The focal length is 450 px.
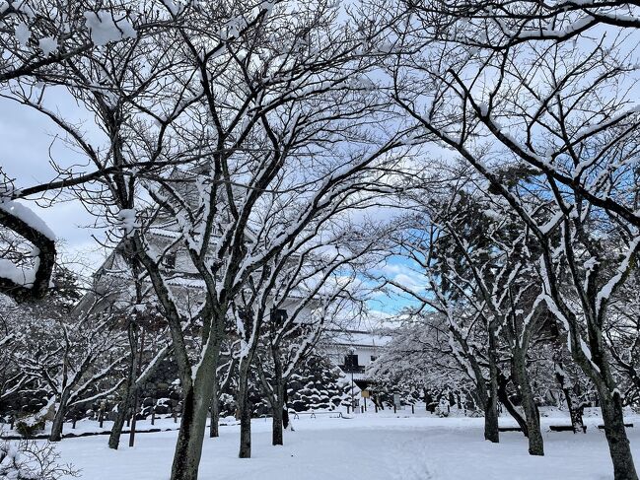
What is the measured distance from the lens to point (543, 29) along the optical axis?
457cm

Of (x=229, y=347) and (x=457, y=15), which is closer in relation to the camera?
(x=457, y=15)

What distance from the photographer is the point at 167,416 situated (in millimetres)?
23443

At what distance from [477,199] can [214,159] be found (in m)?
9.87

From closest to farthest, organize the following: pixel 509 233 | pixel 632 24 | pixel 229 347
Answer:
pixel 632 24 < pixel 509 233 < pixel 229 347

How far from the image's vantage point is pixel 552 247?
43.1 feet

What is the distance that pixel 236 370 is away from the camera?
24572 millimetres

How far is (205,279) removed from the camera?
7095 mm

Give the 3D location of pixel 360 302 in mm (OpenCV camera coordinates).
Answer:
(1263, 1944, 13947)

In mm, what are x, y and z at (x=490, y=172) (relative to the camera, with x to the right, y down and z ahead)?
(2916, -1146, 7629)

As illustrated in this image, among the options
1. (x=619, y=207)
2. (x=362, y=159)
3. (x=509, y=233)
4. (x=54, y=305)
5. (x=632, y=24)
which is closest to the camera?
(x=632, y=24)

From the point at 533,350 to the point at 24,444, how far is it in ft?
58.2

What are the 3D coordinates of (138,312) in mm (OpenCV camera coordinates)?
(-5376, 2163, 13204)

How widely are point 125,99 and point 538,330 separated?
53.6 feet

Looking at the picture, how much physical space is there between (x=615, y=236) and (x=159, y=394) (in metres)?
21.6

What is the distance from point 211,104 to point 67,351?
11.7 metres

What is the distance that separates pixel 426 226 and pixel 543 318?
6045mm

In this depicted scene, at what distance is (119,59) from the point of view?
631 centimetres

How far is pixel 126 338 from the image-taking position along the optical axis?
756 inches

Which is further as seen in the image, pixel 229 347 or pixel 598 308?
pixel 229 347

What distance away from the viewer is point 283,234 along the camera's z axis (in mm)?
7706

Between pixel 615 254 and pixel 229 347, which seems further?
pixel 229 347

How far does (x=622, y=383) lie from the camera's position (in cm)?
1995
